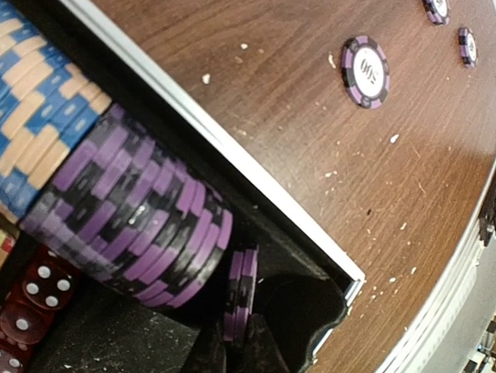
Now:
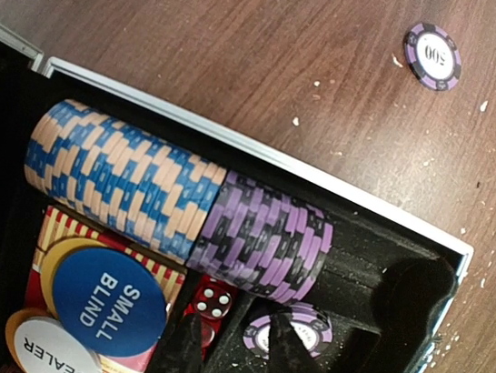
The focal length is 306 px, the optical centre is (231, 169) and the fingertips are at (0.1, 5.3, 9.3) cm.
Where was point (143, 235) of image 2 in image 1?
out of view
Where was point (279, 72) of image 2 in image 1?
[207, 16]
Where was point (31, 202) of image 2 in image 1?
out of view
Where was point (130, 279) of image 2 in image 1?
out of view
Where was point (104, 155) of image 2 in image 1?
out of view
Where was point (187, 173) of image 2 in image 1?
[57, 82]
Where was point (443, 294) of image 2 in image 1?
[330, 319]
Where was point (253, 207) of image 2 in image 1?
[139, 162]
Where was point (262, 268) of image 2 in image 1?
[132, 255]
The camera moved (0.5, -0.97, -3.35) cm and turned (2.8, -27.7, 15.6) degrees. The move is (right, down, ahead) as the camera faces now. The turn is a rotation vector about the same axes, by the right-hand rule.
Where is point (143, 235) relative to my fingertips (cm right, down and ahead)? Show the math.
Same point in image 1: out of view, so can't triangulate
Estimated depth ≈ 9.7 cm
Right of the camera ≈ -2.9 cm
Down from the camera ≈ 2.2 cm
From the fingertips = (right, down, depth) − fingertips = (-2.9, 2.2, 9.7) − (0.1, 5.3, 9.3) = (-3.0, -3.1, 0.4) cm
Would closing now pinch that exact spot? no
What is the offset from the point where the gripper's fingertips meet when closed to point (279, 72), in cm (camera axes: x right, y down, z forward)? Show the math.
Same point in image 1: (207, 16)
Lens distortion: too large to triangulate
Estimated depth ≈ 13.8 cm
Right of the camera ≈ 2.3 cm
Down from the camera ≈ -4.6 cm
From the fingertips = (right, down, depth) − fingertips = (2.3, -4.6, 13.8) − (0.1, 5.3, 9.3) = (2.2, -9.9, 4.5) cm
Would closing now pinch that exact spot? no
